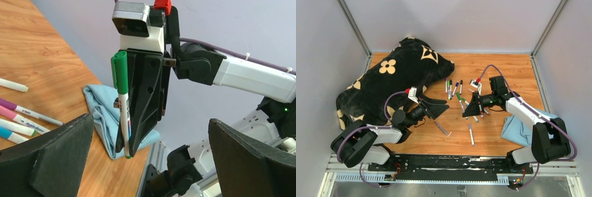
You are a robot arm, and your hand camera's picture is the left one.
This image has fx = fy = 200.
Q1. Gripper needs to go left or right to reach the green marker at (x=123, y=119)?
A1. left

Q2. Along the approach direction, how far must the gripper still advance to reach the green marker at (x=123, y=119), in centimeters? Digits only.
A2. 3.8

